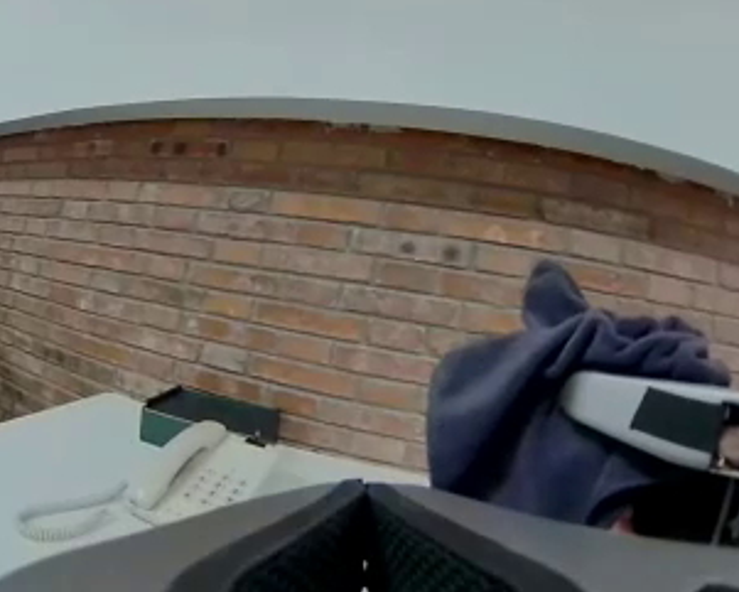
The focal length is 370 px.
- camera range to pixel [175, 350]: 80 cm
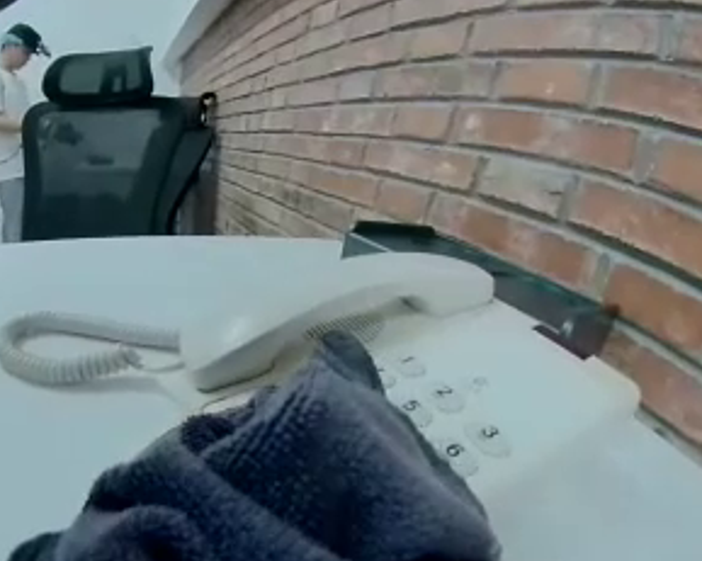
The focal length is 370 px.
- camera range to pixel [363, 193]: 65 cm
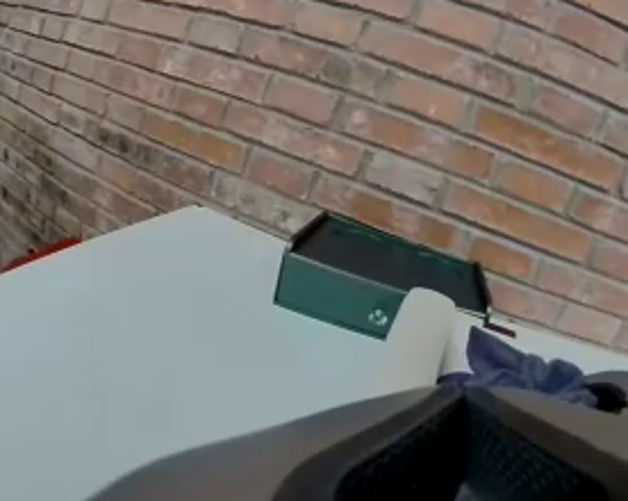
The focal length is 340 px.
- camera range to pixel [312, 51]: 48 cm
